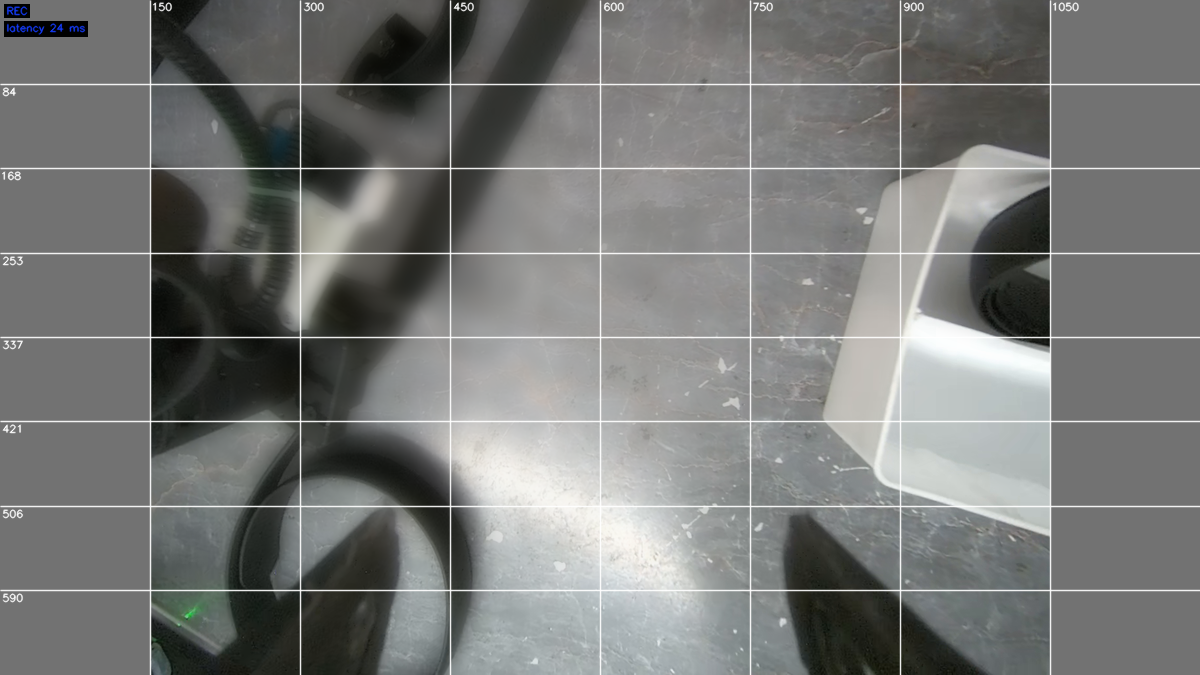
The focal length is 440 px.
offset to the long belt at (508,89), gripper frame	0.07 m left, 0.06 m up and 0.27 m forward.
